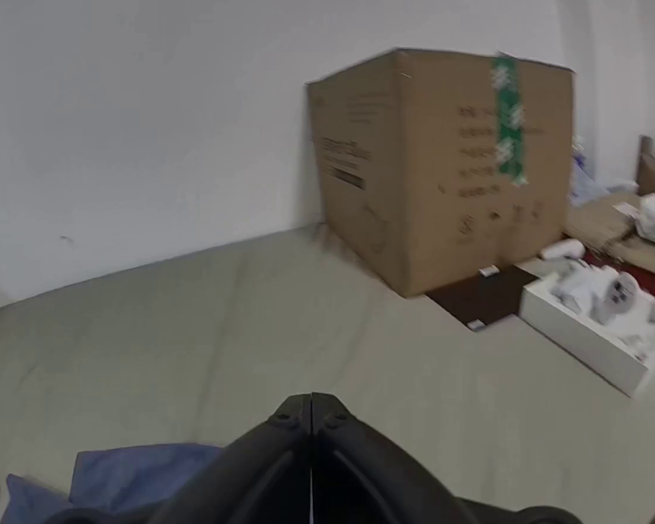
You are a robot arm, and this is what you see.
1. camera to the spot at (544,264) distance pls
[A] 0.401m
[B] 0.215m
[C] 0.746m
C
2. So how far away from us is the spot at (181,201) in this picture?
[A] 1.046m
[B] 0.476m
A
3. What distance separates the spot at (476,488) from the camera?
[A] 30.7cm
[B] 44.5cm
A
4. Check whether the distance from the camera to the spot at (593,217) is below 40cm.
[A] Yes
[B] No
B
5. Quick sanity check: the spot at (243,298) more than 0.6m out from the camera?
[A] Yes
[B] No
A
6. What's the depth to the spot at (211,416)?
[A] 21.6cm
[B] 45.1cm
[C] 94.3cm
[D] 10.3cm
B
